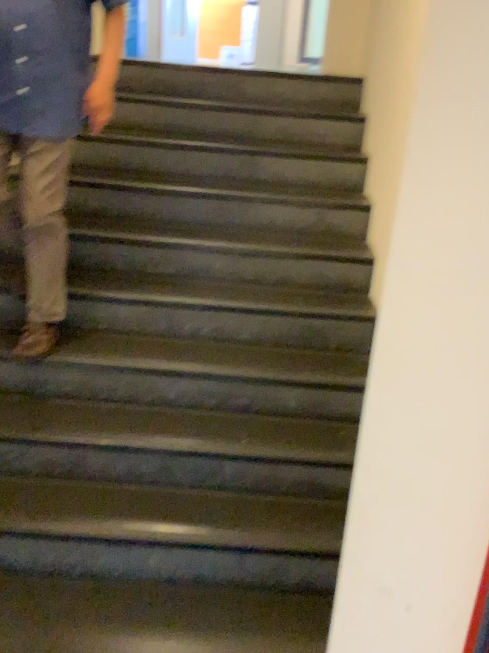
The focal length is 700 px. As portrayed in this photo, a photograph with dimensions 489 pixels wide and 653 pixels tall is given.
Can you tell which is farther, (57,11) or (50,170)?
(50,170)

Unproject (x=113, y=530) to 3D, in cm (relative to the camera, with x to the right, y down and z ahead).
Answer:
(-41, 63, 215)

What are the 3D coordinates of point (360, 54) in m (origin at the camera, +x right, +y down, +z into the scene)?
(0.64, -1.50, 3.87)

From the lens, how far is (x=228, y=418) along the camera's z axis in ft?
8.15

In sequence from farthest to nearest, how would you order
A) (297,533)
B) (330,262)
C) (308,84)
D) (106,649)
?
(308,84), (330,262), (297,533), (106,649)

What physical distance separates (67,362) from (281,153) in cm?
149

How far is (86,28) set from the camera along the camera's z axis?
232 centimetres

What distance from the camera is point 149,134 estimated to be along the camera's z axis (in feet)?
11.2

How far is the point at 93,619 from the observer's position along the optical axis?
2008mm

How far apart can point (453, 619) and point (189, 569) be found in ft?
4.76

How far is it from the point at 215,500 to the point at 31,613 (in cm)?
65

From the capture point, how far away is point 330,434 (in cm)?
246

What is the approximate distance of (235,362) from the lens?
103 inches

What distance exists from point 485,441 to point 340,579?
423mm

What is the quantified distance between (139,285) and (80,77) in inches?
33.8

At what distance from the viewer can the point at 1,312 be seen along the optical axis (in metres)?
2.68

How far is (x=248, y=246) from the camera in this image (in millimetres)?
2974

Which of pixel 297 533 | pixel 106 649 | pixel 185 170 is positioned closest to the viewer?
pixel 106 649

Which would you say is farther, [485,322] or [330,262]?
[330,262]

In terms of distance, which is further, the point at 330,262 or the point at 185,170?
the point at 185,170

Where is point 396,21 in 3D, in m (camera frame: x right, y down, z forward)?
(0.61, -1.22, 2.81)

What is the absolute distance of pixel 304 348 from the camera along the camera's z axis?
2.66 meters

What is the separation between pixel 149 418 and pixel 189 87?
6.71 ft
